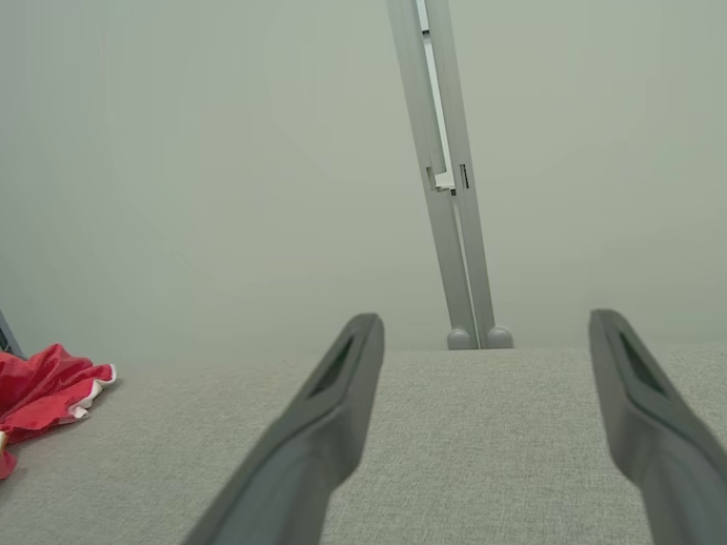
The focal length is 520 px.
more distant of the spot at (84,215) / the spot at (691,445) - The spot at (84,215)
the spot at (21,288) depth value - 1.194 metres
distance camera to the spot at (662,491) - 0.068 metres
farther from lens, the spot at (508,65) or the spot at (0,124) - The spot at (0,124)
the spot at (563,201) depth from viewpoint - 0.691 metres
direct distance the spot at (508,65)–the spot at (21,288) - 1.068 metres
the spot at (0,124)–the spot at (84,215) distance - 0.212 metres
